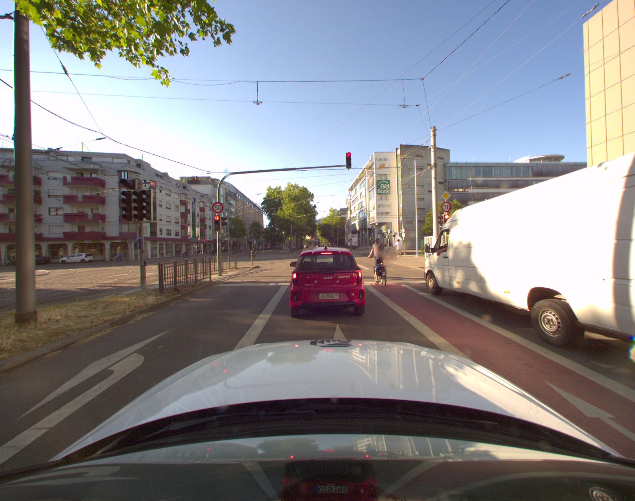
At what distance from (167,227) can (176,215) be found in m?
4.67

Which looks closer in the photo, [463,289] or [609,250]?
[609,250]

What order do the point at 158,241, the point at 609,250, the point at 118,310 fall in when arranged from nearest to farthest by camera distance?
1. the point at 609,250
2. the point at 118,310
3. the point at 158,241

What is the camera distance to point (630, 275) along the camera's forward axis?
8.98 ft

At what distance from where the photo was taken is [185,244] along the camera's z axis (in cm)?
6154

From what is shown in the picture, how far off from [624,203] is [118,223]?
53.4m

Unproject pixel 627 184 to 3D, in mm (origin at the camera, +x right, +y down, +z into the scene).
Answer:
(3625, -759, 2813)

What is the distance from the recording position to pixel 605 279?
3.00 m

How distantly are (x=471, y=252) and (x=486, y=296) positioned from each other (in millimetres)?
1006

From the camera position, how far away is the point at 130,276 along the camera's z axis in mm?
15945

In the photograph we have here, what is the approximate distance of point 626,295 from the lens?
2.77m

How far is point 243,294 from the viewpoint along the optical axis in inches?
323

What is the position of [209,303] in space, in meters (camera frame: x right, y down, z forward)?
(-2.88, 1.41, 7.02)

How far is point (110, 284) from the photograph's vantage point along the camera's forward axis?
12.8m

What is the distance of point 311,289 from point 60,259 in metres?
58.1

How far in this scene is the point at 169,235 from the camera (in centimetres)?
5494

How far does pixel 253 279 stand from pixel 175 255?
155 feet

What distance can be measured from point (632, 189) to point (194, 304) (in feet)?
27.6

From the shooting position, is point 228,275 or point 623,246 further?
point 228,275

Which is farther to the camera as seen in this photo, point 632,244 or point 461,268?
point 461,268

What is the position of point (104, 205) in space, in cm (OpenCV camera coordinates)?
(-3389, -719, 4212)

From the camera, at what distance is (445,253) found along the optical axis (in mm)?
6908

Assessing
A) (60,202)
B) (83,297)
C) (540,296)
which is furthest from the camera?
(60,202)
